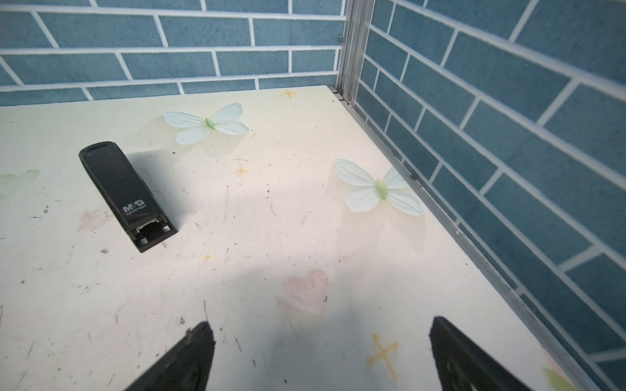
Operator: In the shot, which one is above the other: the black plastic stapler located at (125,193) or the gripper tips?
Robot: the black plastic stapler located at (125,193)
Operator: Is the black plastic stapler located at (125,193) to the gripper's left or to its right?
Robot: left
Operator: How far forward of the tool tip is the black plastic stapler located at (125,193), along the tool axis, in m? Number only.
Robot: 0.096
